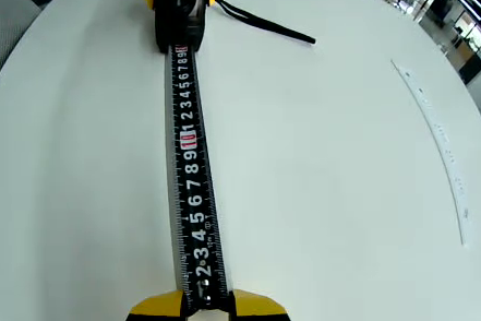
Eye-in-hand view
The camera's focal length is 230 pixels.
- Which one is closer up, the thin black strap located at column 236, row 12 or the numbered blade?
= numbered blade
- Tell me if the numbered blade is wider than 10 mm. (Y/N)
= Y.
